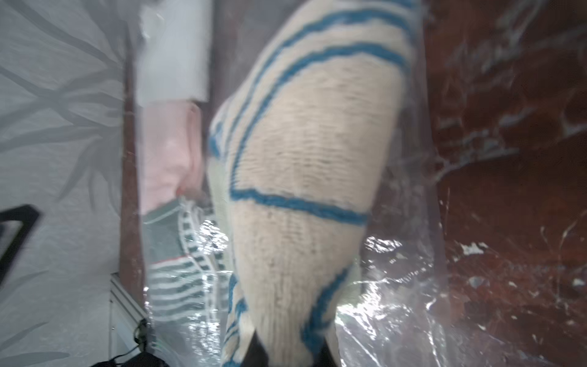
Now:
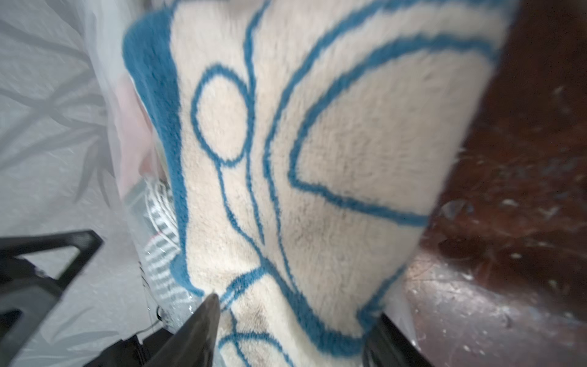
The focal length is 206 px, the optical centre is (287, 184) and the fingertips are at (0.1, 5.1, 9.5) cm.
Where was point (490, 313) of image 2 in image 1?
[495, 352]
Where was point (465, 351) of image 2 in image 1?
out of view
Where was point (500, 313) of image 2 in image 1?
[501, 353]
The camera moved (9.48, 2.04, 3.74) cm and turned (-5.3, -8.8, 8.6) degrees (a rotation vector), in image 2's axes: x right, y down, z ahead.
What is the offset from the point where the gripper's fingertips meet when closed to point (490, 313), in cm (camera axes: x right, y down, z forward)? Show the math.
Match in image 1: (495, 352)
Lens distortion: small
Without the rotation = (495, 352) rotated by (5.3, 8.8, -8.6) degrees = (579, 313)
Disparity in x = 579 - 490 = 89 px
Pixels from centre = 579 - 287 = 292 px
Depth = (focal length · move right - pixels from centre · move ahead) / disparity = (206 · 9.48 - 292 · 3.74) / 89 = (1952.88 - 1092.08) / 89 = 860.8 / 89 = 9.7 cm
Right of the camera ≈ 9.6 cm
Down from the camera ≈ 5.6 cm
Offset = (right, down, depth) - fingertips = (9.6, 5.6, 9.7) - (0.1, 5.1, 9.5) = (9.5, 0.5, 0.2) cm
Between the fingers? no
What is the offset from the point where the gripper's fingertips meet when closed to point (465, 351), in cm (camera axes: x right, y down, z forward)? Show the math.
Match in image 1: out of view, so can't triangulate
Estimated depth ≈ 10.7 cm
Right of the camera ≈ 9.3 cm
Down from the camera ≈ 8.1 cm
Offset = (right, down, depth) - fingertips = (9.3, 8.1, 10.7) - (0.1, 5.1, 9.5) = (9.2, 3.0, 1.2) cm
Between the fingers? no
